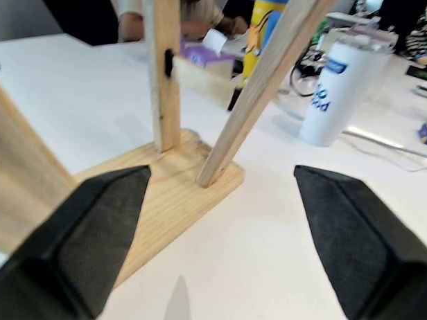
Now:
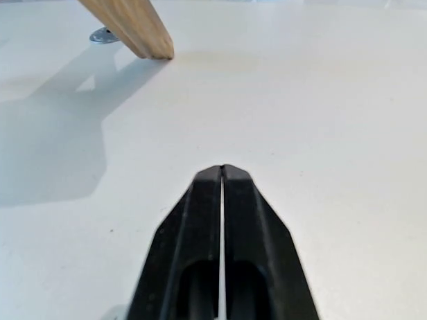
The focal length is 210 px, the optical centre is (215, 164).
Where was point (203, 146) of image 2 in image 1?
[219, 279]
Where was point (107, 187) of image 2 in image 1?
[148, 290]
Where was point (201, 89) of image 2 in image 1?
[231, 221]
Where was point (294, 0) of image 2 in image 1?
[323, 152]
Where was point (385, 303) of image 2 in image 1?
out of view
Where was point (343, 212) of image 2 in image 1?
out of view
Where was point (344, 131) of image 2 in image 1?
[318, 309]
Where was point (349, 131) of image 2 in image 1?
[321, 310]
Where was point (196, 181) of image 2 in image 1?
on the gripper
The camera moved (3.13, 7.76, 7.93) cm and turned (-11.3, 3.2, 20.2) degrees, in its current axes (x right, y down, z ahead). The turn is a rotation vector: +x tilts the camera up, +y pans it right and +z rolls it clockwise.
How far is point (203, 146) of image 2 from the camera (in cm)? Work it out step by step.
Same point in image 1: (219, 279)
Lens distortion: small
Corrected for the turn = (219, 279) rotated by (11.3, -3.2, -20.2) degrees = (237, 225)
Parallax in y = 225 − 146 = 79 px
Pixels from centre = 225 − 164 = 61 px
Depth = (focal length × move down − pixels from centre × move ahead) ÷ parallax = (210 × 7.76 − 61 × 7.93) ÷ 79 = (1629.6 − 483.73) ÷ 79 = 1145.87 ÷ 79 = 14.5 cm
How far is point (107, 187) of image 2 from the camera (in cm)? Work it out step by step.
Same point in image 1: (148, 290)
Lens distortion: small
Corrected for the turn = (148, 290) rotated by (11.3, -3.2, -20.2) degrees = (179, 256)
Parallax in x = 179 − 107 = 72 px
Pixels from centre = 179 − 215 = -36 px
Depth = (focal length × move right − pixels from centre × move ahead) ÷ parallax = (210 × 3.13 − (-36) × 7.93) ÷ 72 = (657.3 − (-285.48)) ÷ 72 = 942.78 ÷ 72 = 13.1 cm
